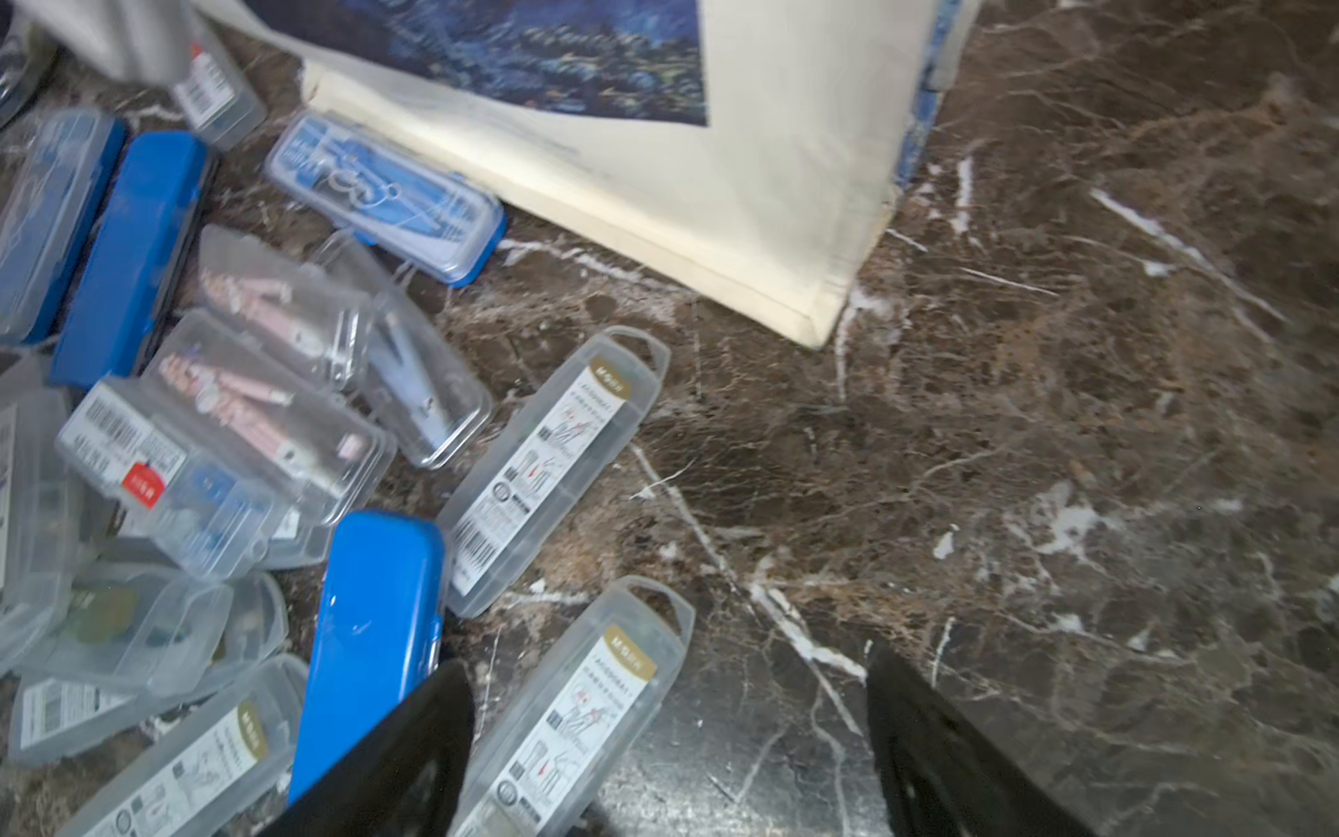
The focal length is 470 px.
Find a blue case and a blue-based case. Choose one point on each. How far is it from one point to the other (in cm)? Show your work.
Blue case: pixel (137, 257), depth ≈ 27.7 cm
Blue-based case: pixel (411, 207), depth ≈ 25.1 cm
Gap across the image ≈ 17.9 cm
Depth gap = 27.7 - 25.1 = 2.6 cm
Distance = sqrt(gap across the image^2 + depth gap^2) = sqrt(17.9^2 + 2.6^2) = 18.1 cm
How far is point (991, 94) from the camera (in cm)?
23.0
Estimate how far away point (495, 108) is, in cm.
20.2
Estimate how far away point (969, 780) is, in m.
0.06
